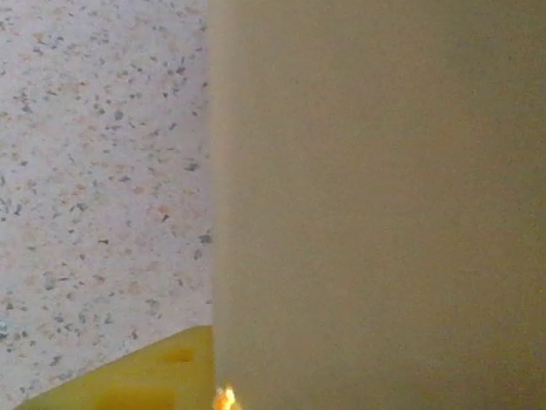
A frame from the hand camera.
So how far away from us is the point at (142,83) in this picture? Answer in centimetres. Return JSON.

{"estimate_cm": 19.6}

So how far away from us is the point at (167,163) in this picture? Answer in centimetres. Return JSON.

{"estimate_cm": 18.5}

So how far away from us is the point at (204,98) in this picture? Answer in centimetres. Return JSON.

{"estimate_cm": 19.3}

